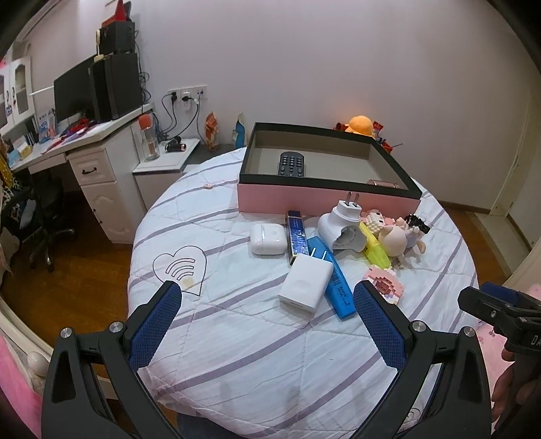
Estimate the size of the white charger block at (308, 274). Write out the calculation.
Real span ≈ 5.0 cm
Endpoints: (296, 306), (315, 257)
Apparent span = √((315 - 296)² + (306 - 257)²) = 53 px
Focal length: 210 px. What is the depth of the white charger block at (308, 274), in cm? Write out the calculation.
Depth = focal length · real span / apparent span = 210 · 5.0 / 53 = 19.8 cm
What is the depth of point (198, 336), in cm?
16.2
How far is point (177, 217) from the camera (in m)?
0.272
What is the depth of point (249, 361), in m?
0.148
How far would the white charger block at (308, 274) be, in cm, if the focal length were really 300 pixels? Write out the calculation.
Depth = focal length · real span / apparent span = 300 · 5.0 / 53 = 28.3 cm
